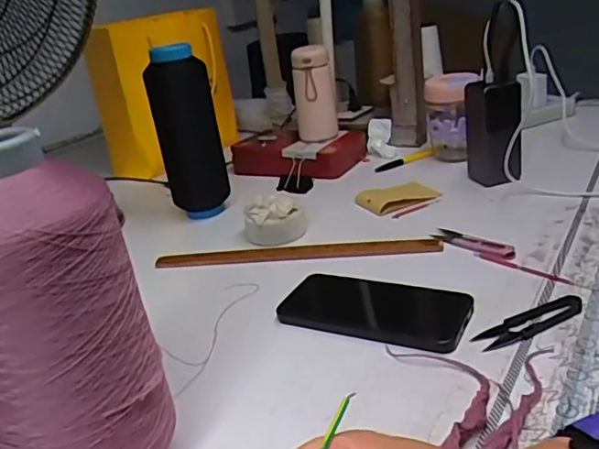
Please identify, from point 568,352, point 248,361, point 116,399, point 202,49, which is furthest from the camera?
point 202,49

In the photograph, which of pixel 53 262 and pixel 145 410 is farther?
pixel 145 410

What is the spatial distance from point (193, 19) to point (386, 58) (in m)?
0.409

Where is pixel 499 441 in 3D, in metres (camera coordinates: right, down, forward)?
(0.121, 0.131, 0.342)

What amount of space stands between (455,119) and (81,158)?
105.9 cm

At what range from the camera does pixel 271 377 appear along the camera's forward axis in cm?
45.5

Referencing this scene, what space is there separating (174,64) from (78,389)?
21.08 inches

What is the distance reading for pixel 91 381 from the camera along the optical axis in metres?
0.299

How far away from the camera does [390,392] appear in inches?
16.26

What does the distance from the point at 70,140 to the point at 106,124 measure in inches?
20.50

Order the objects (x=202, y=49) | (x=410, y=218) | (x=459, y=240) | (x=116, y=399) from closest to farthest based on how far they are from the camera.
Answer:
(x=116, y=399) < (x=459, y=240) < (x=410, y=218) < (x=202, y=49)

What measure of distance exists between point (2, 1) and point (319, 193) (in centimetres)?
48.9

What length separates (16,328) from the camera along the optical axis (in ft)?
0.896

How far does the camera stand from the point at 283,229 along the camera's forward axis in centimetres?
68.5

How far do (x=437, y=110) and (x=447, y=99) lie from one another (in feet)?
0.082

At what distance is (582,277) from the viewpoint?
52.1cm

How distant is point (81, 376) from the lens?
0.968 feet

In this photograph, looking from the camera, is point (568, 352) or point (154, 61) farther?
point (154, 61)

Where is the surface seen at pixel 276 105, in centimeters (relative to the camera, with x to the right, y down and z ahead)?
(-4.7, -23.8, 113.5)

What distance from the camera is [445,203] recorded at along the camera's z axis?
2.409ft

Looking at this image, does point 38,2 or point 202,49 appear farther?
point 202,49

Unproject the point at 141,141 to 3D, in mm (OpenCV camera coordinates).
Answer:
(-289, -151, 1033)

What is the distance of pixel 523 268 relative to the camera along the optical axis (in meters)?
0.556
